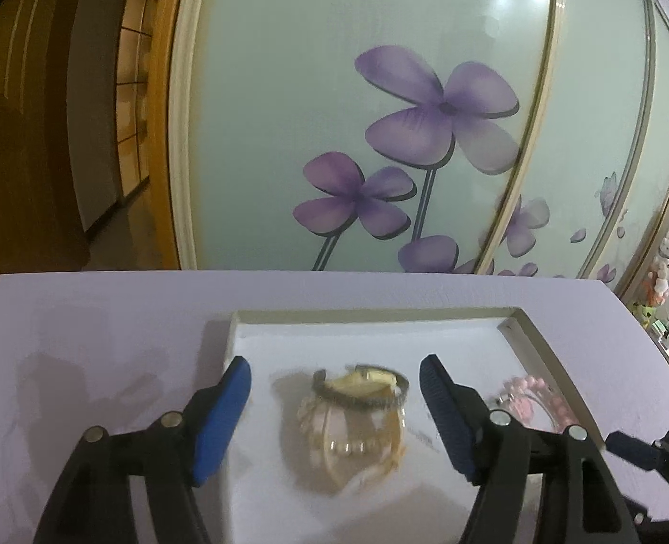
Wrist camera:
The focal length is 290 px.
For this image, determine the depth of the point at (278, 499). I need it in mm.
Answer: 134 mm.
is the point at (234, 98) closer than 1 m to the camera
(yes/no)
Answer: Yes.
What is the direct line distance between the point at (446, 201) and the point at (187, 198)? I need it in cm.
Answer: 61.4 cm.
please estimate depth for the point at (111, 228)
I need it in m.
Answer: 1.925 m.
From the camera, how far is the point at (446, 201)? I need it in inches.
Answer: 27.3 in.
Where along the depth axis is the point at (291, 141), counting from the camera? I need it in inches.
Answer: 21.6 in.
